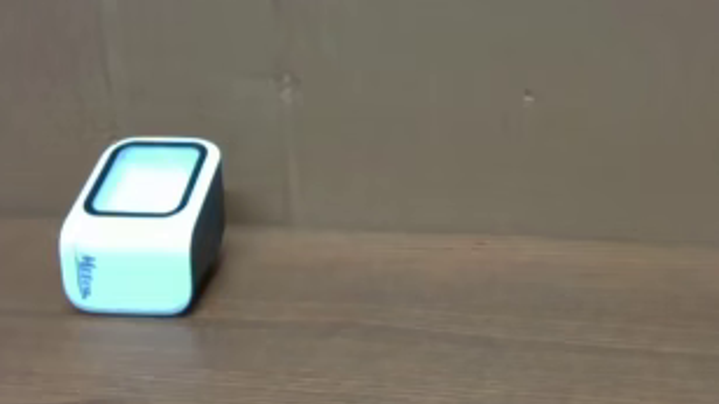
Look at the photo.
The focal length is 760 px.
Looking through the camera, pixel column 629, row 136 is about 58.8 centimeters away.
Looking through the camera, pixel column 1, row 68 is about 66.7 centimeters away.
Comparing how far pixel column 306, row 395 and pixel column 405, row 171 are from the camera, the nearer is pixel column 306, row 395.
